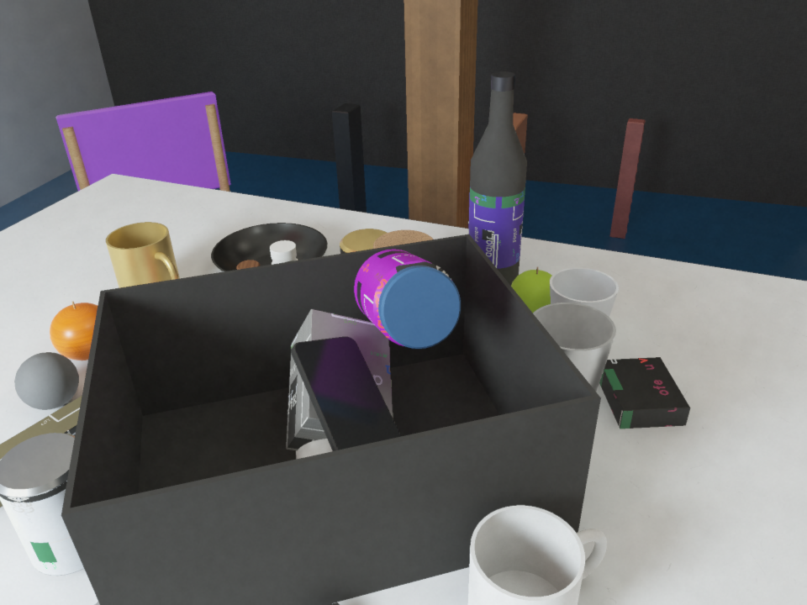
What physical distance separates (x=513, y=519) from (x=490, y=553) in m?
0.039

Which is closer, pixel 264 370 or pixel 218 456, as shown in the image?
pixel 218 456

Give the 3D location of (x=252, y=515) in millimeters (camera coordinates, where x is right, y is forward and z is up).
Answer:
(-111, 508, -157)

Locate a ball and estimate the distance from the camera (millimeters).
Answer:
(46, 381), 771 millimeters

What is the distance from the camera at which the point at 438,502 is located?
558 millimetres

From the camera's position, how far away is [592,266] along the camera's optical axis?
1058mm

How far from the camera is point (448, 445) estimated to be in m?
0.527

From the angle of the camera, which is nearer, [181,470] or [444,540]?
[444,540]

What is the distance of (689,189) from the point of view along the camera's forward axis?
3.301 metres

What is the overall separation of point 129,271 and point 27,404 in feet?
0.777

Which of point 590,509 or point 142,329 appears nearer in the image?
point 590,509

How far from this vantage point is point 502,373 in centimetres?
74.5

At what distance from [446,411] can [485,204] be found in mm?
303

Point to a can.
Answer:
(40,500)

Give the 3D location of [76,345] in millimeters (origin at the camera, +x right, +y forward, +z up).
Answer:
(-403, 849, -53)

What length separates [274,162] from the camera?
150.49 inches

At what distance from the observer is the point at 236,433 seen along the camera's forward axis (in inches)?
30.04

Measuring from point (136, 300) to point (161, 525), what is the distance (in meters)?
0.297

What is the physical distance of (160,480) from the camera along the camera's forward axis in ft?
2.320
